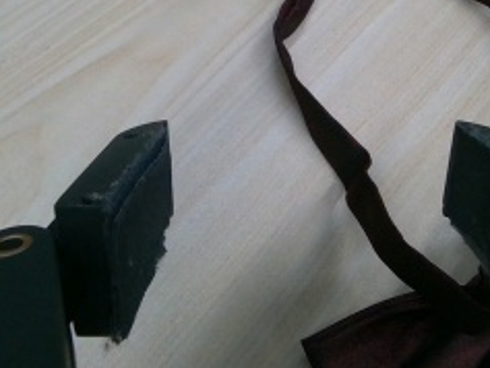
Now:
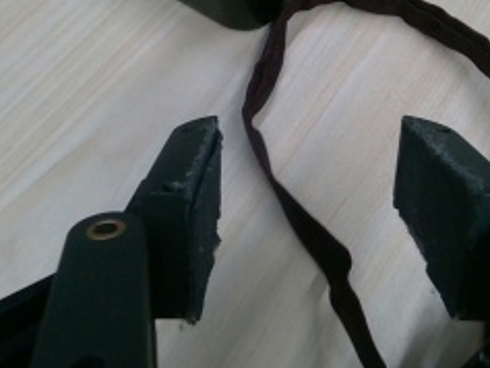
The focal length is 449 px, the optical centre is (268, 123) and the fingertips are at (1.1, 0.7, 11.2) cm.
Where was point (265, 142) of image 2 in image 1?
[293, 63]
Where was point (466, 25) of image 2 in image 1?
out of view
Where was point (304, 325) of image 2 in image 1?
[313, 235]
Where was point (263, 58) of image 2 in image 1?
out of view
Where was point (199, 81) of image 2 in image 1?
[233, 8]
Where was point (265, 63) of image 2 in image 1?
out of view
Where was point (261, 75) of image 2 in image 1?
[294, 1]
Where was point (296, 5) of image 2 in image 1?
out of view
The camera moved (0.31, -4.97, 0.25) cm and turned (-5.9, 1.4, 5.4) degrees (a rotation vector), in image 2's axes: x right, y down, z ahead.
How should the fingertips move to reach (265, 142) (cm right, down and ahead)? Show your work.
Same point in image 1: (293, 63)
Lens distortion: small
Without the rotation = (293, 63) rotated by (5.9, -1.4, -5.4) degrees = (274, 14)
Parallax in y = 14 - 142 = -128 px
Pixels from centre = 14 - 123 = -109 px
Depth = (focal length * move down - pixels from centre * move ahead) / parallax = (449 * (-4.97) - (-109) * 0.25) / (-128) = (-2231.53 - (-27.25)) / (-128) = -2204.28 / (-128) = 17.2 cm
Right of the camera = (x - centre x) * depth / focal length = (265 - 268) * 17.2 / 449 = -0.1 cm
Down from the camera = (y - centre y) * depth / focal length = (142 - 123) * 17.2 / 449 = 0.7 cm
From the fingertips = (right, down, depth) - fingertips = (-0.1, 0.7, 17.2) - (1.1, 0.7, 11.2) = (-1.2, 0.0, 6.0) cm
Between the fingers? no
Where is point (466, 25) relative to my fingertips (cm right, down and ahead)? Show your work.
Same point in image 1: out of view, so can't triangulate
Depth by eye: about 17.7 cm
Right of the camera = (x - centre x) * depth / focal length = (466 - 268) * 17.7 / 449 = 7.8 cm
Down from the camera = (y - centre y) * depth / focal length = (25 - 123) * 17.7 / 449 = -3.9 cm
From the fingertips = (right, down, depth) - fingertips = (7.8, -3.9, 17.7) - (1.1, 0.7, 11.2) = (6.7, -4.6, 6.5) cm
Between the fingers? no
